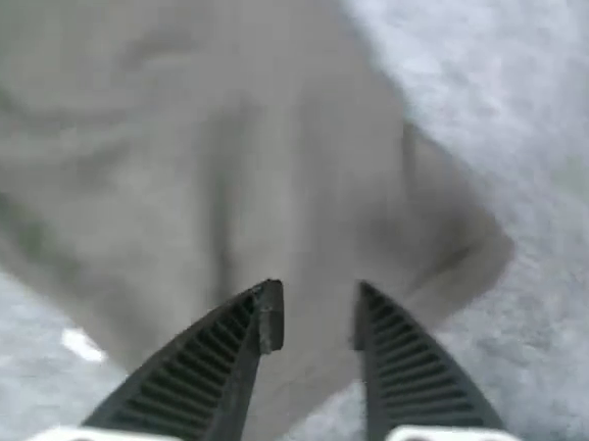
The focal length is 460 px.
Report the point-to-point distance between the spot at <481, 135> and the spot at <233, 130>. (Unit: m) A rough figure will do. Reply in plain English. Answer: A string stretched from the spot at <481, 135> to the spot at <233, 130> would measure 0.09 metres.
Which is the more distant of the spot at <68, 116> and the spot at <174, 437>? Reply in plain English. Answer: Of the spot at <68, 116> and the spot at <174, 437>, the one with the larger depth is the spot at <68, 116>.
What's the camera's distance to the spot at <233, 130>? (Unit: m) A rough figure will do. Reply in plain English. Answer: In camera coordinates, the spot at <233, 130> has a depth of 0.17 metres.
